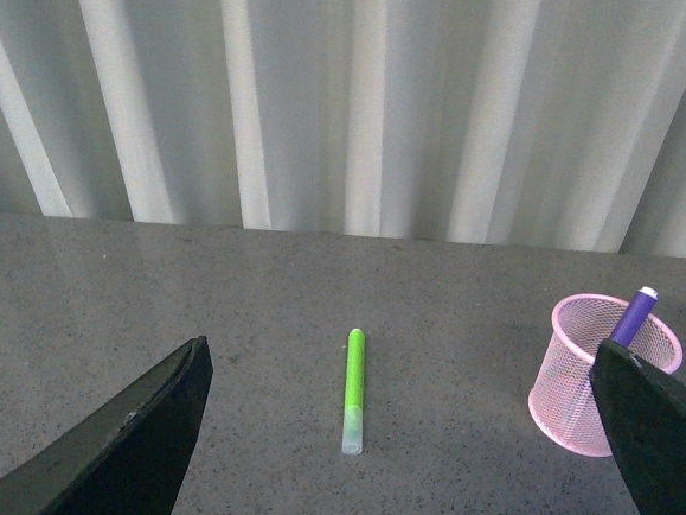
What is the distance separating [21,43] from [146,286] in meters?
0.32

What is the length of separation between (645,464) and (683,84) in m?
0.60

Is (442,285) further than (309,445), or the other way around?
(442,285)

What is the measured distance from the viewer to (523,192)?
641 millimetres

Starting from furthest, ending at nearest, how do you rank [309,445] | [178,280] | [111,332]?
[178,280] → [111,332] → [309,445]

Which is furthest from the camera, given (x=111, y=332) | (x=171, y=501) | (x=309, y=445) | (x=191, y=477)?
(x=111, y=332)

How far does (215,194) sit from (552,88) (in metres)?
0.48

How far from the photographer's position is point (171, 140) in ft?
2.06

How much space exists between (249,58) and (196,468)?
16.56 inches

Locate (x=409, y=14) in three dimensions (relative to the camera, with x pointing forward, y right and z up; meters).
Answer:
(0.509, 0.072, 0.263)

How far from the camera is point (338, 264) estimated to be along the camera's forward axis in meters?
0.60

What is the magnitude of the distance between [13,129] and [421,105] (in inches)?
20.63

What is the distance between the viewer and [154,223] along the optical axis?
0.68 m

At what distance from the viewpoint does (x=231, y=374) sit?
43.8 cm

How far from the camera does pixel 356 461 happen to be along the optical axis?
14.34 inches

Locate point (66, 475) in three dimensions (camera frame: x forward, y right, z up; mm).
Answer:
(62, -36, -29)

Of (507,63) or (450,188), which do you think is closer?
(507,63)

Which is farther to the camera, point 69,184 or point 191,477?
point 69,184

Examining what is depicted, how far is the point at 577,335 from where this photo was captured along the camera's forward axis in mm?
409

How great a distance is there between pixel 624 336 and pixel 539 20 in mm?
340

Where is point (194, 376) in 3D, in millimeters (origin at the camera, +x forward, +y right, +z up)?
(92, -29, -23)

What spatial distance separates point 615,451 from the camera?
0.296 feet

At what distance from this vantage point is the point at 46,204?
0.68 meters
